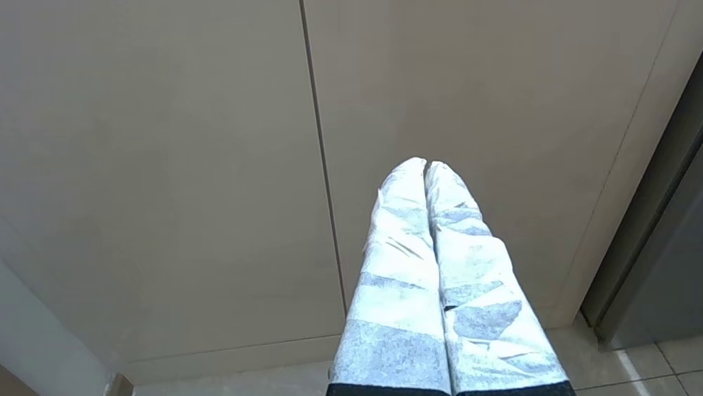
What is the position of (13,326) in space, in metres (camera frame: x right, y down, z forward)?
(-0.661, 0.254, 0.945)

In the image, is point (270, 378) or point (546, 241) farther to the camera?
point (270, 378)

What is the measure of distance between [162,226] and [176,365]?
53.0 cm

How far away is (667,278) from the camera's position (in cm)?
90.8

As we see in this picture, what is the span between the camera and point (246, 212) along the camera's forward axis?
83.6 cm

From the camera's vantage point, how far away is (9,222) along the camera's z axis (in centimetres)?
81.6

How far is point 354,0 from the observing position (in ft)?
1.895

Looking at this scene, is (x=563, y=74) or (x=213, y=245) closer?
(x=563, y=74)

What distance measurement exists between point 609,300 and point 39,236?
1.197 meters

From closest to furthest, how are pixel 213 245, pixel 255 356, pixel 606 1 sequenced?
pixel 606 1
pixel 213 245
pixel 255 356

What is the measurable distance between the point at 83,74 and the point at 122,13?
11.0 cm

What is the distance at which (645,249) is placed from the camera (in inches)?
34.99

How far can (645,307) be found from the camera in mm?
990

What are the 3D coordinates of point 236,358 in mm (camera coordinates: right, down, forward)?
(-289, 411, 1195)

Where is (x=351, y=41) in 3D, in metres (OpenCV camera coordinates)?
(0.002, -0.208, 0.614)

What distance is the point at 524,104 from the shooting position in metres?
0.693

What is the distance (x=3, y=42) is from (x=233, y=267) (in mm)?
512

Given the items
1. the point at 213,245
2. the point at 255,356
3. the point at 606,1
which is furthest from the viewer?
the point at 255,356

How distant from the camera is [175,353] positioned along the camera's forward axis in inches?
45.46

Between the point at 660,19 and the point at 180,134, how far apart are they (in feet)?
2.337

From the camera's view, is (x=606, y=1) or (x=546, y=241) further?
(x=546, y=241)

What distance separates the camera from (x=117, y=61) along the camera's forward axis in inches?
24.66

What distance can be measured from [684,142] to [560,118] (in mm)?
223
